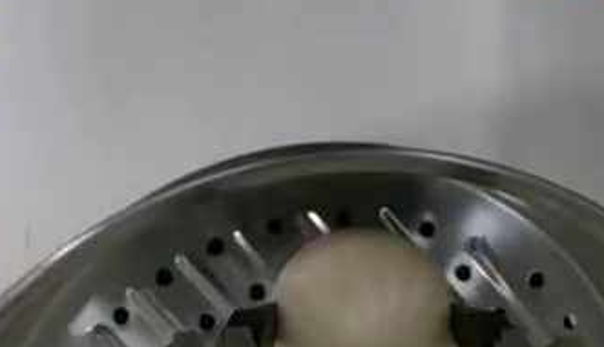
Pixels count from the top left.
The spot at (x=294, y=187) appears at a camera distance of 24 cm.
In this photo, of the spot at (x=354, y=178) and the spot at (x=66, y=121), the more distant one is the spot at (x=66, y=121).
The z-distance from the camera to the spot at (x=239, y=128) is 39 cm.
